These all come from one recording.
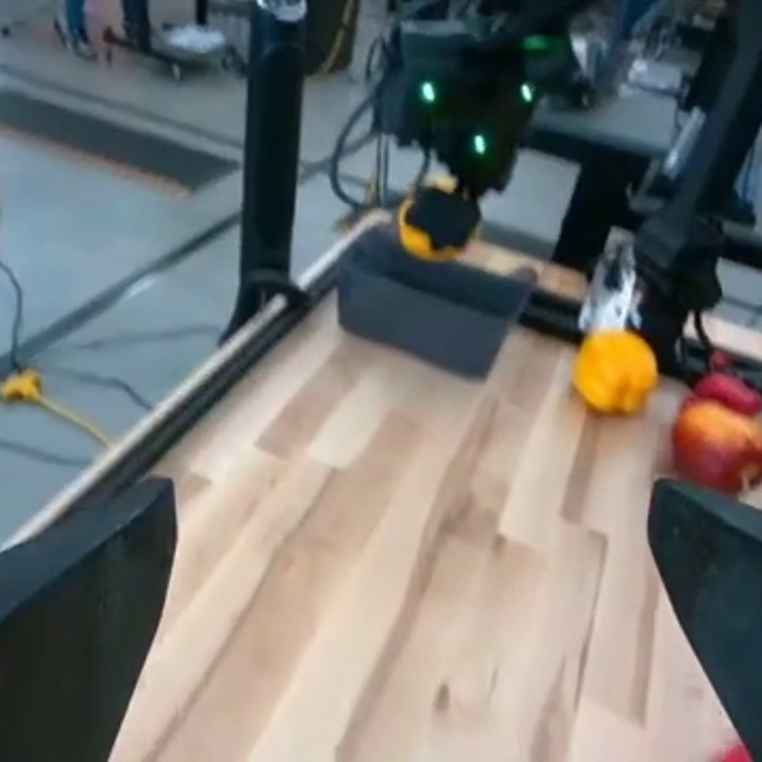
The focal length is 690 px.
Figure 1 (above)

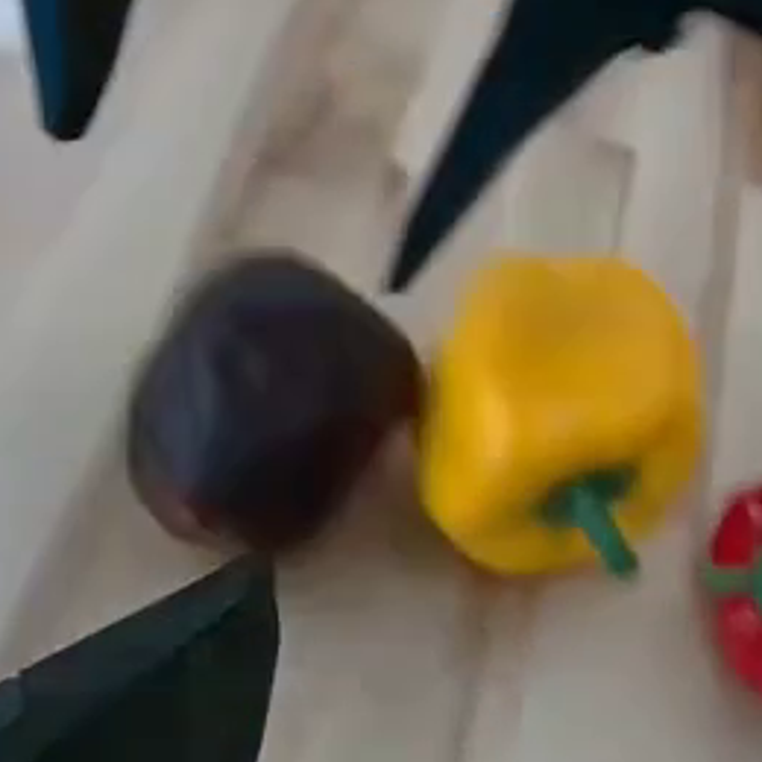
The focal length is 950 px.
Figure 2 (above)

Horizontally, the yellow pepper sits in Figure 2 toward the right.
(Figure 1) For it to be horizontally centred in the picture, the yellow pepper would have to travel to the left.
